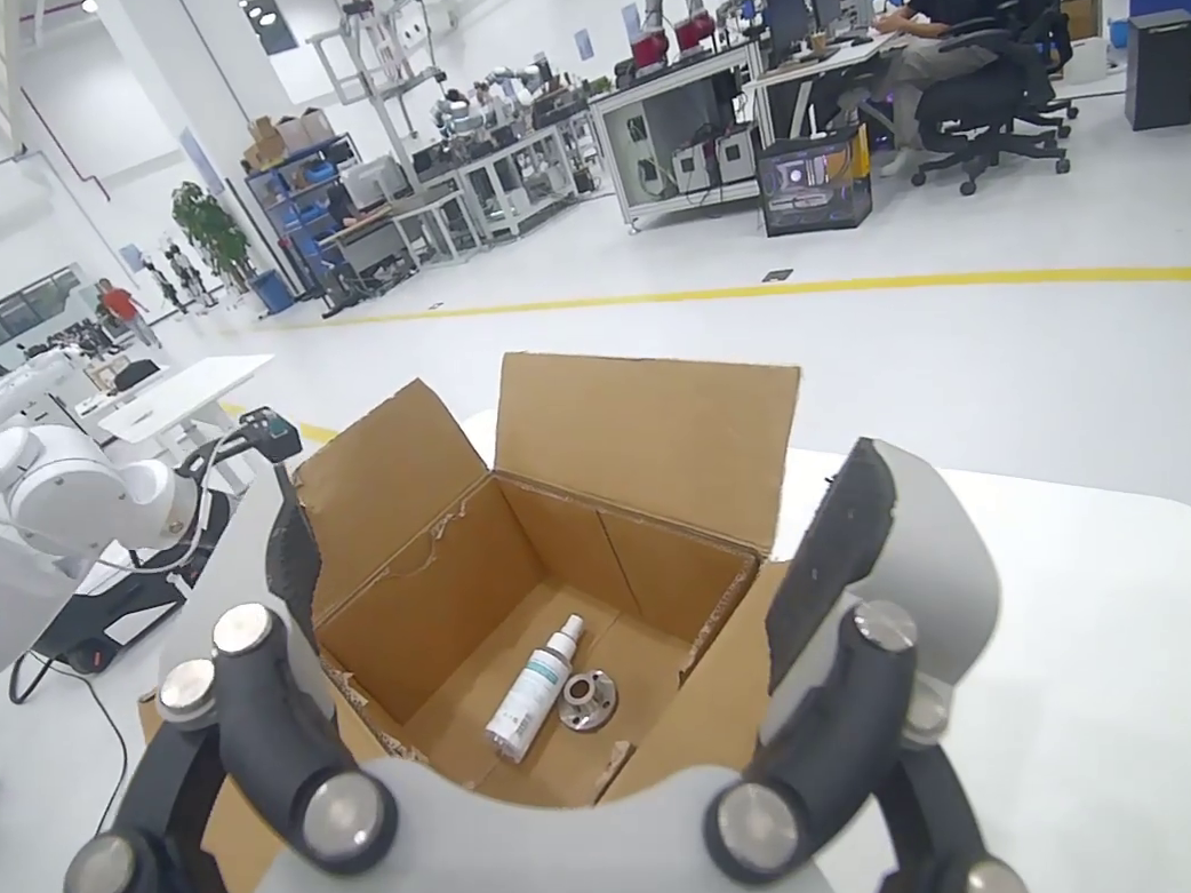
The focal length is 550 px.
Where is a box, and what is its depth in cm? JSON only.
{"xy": [626, 503], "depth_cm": 43.7}
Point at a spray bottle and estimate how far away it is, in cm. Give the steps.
Location: (530, 700)
Edge pixels: (499, 751), (581, 616)
Span in pixels = √((581 − 499)² + (751 − 616)²) = 158 px
True span ≈ 13.8 cm
Distance = focal length × true span ÷ span in pixels = 550 × 13.8 ÷ 158 = 48.0 cm
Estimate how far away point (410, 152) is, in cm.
593.6
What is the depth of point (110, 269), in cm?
625.7
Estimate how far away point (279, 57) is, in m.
5.977
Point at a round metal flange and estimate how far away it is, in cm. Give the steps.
Location: (586, 704)
Edge pixels: (559, 700), (616, 700)
Span in pixels = 616 − 559 = 57 px
True span ≈ 5.0 cm
Distance = focal length × true span ÷ span in pixels = 550 × 5.0 ÷ 57 = 48.2 cm
